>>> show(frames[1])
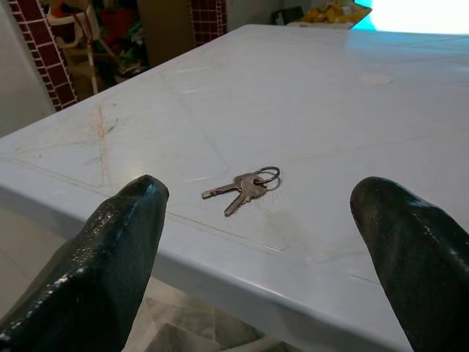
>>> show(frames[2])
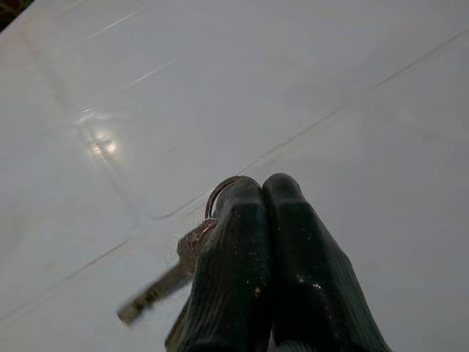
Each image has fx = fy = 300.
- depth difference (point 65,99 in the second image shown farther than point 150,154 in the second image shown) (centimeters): 6.3
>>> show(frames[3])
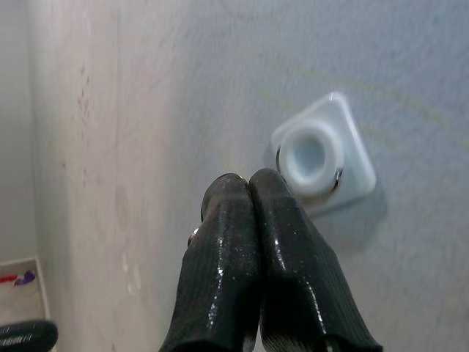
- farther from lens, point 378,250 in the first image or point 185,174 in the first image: point 185,174 in the first image
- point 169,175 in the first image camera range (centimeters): 26.8
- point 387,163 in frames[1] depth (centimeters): 25.7
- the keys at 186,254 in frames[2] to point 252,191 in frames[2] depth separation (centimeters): 2.1
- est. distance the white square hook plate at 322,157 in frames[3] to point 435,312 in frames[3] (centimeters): 5.9
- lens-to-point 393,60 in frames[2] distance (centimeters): 15.2
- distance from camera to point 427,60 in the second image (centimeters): 14.7
